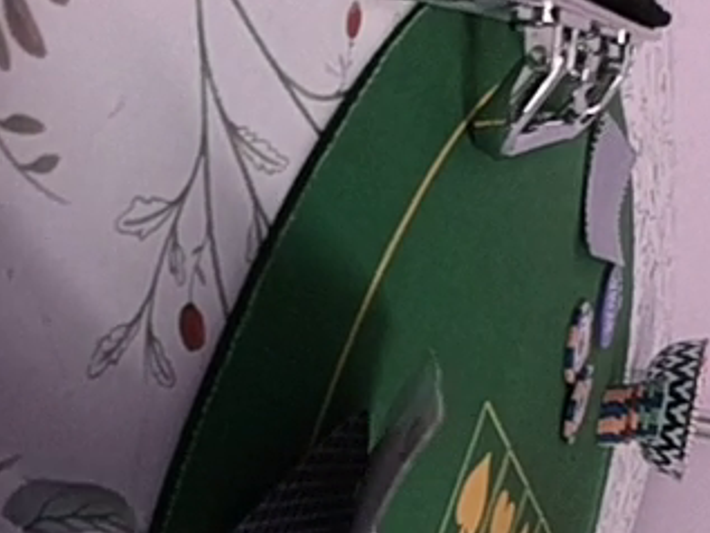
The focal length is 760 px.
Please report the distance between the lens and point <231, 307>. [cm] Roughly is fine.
Approximately 13 cm

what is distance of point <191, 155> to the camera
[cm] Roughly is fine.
Approximately 11 cm

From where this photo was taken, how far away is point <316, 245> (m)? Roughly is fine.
Approximately 0.14 m

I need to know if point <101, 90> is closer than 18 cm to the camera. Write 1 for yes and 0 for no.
1

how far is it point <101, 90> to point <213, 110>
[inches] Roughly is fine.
Approximately 1 in

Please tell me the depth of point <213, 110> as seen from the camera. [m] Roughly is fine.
Approximately 0.12 m

